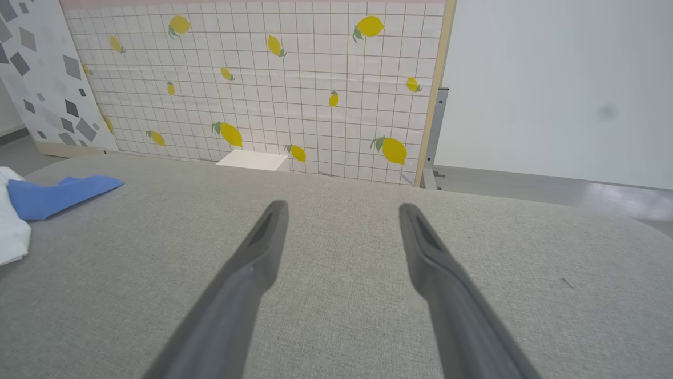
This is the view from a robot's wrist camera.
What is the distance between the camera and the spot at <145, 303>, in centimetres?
24.6 cm.
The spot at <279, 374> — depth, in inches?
8.0 in.
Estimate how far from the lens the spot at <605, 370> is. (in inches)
8.1 in.
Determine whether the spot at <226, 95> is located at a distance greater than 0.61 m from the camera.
Yes.
